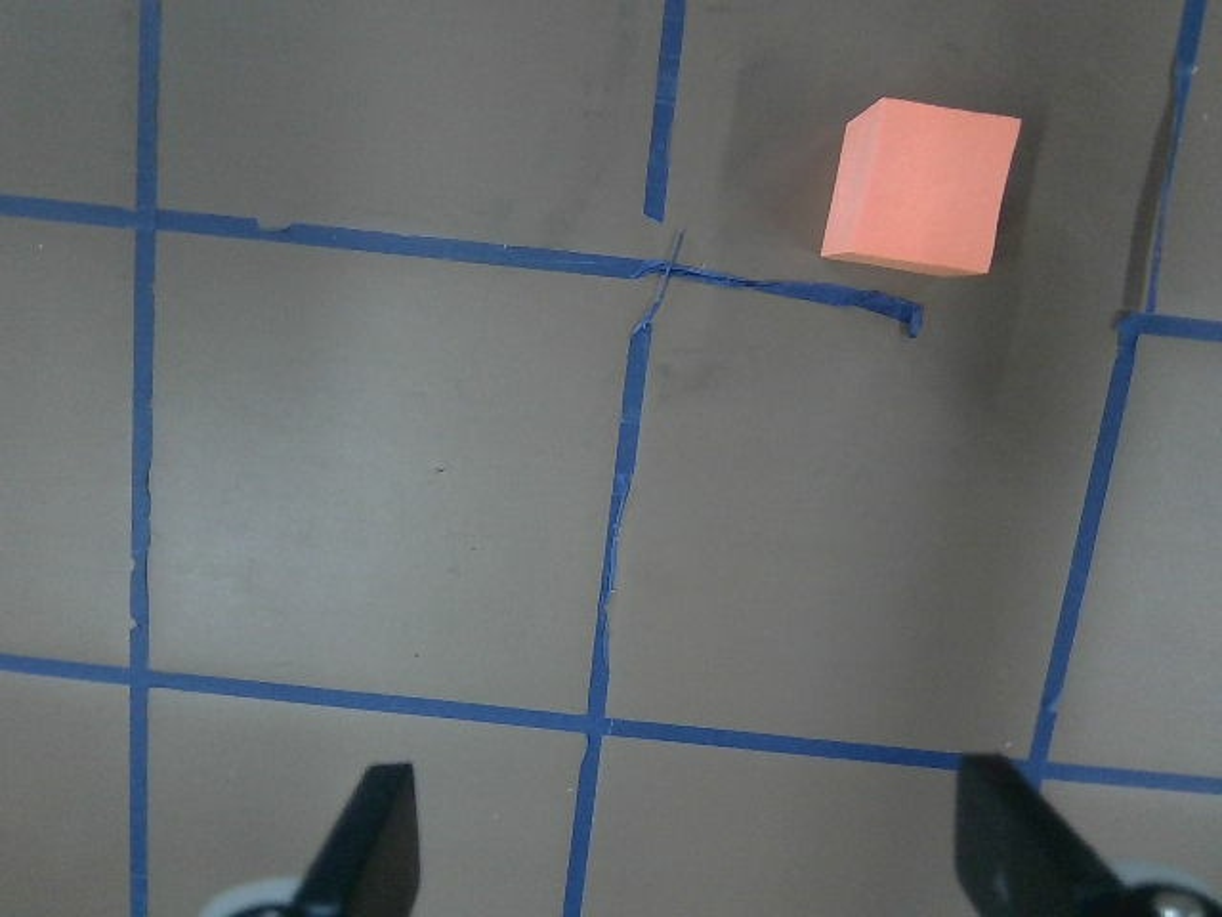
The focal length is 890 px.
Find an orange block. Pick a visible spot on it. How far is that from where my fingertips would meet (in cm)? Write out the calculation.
Where the fingertips would meet: pixel (680, 780), depth ≈ 16.0 cm
Orange block: pixel (923, 172), depth ≈ 36.3 cm
Forward = object depth - fingertip depth = 36.3 - 16.0 = 20.3 cm
Right of the fingertips ≈ 11.5 cm
Down from the fingertips ≈ -17.6 cm
Distance = √(forward² + right² + down²) = √(20.3² + 11.5² + (-17.6)²) = 29.2 cm
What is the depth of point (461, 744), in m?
0.476
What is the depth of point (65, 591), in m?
0.463
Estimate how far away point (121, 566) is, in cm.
46.0
